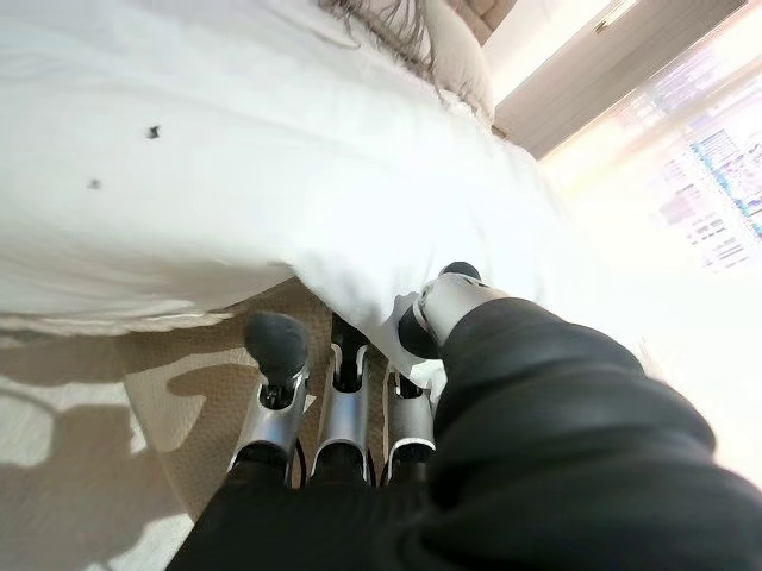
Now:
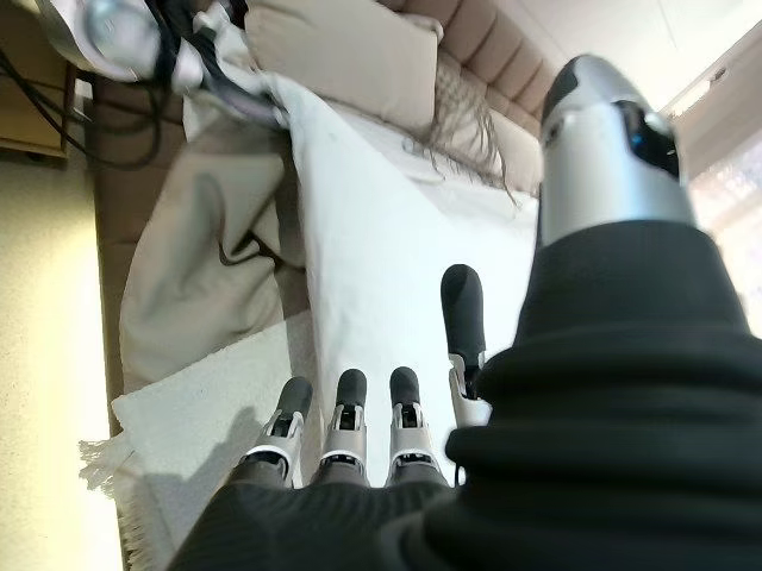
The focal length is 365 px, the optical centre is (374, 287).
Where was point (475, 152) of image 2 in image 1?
[399, 24]
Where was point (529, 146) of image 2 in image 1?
[463, 39]
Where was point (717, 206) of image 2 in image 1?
[626, 134]
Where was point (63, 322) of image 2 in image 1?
out of view
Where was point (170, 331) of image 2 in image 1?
out of view
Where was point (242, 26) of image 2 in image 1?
out of view
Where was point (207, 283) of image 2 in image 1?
out of view
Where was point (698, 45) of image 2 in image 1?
out of view
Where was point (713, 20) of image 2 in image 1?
out of view
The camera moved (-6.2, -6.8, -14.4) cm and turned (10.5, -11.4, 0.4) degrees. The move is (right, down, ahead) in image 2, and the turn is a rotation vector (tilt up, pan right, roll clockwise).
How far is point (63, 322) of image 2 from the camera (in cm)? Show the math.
Same point in image 1: out of view, so can't triangulate
Estimated depth ≈ 59.4 cm
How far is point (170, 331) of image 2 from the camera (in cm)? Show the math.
Same point in image 1: out of view, so can't triangulate
Estimated depth ≈ 34.4 cm
